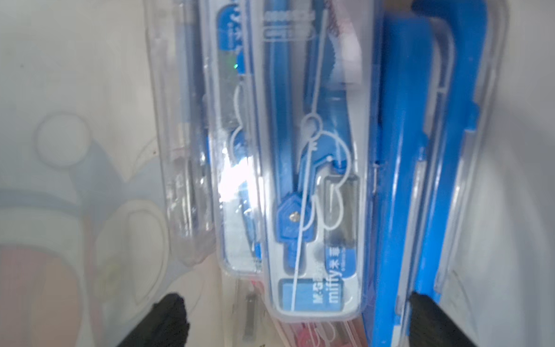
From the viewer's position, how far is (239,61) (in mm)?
130

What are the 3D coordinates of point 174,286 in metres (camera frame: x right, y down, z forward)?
(-0.076, 0.077, 0.250)

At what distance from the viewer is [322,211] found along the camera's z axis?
0.144 m

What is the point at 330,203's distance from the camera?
0.468 ft

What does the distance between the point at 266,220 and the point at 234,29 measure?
7.9 centimetres

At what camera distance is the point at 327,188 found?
0.140 meters

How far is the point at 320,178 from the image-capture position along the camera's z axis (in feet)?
0.453

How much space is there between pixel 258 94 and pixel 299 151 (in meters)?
0.028

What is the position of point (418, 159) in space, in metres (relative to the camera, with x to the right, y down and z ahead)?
(0.062, -0.006, 0.133)

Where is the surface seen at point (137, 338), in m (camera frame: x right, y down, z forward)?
(-0.033, 0.036, 0.081)

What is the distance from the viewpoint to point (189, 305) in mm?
266

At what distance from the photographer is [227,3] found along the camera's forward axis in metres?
0.122

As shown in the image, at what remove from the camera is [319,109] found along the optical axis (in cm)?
12.7

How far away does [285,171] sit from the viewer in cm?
13.8
